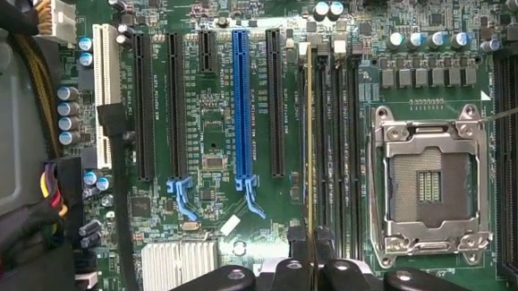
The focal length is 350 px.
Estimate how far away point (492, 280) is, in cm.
22.8
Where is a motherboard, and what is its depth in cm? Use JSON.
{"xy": [297, 95], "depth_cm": 22.5}
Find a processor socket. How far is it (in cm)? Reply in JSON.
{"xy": [428, 199], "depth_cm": 22.5}
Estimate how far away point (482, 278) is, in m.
0.228
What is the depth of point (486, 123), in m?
0.227
